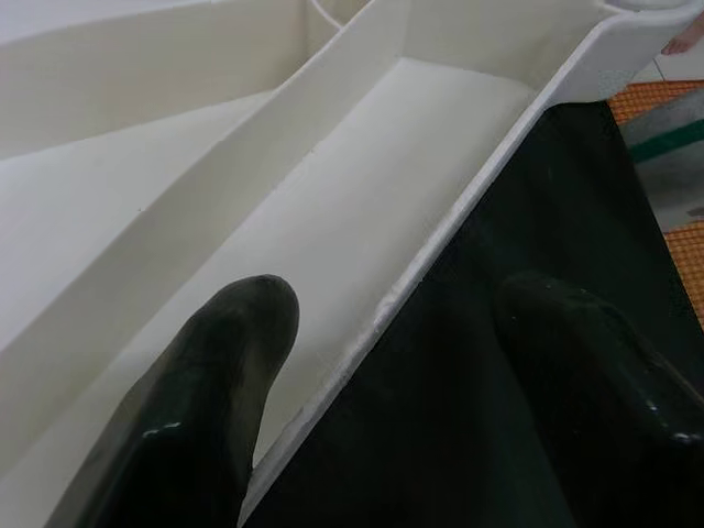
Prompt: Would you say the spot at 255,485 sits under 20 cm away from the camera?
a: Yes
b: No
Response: a

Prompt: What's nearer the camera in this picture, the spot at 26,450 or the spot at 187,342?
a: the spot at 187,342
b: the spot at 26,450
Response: a

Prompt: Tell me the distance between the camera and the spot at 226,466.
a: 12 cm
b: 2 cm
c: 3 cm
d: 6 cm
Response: d

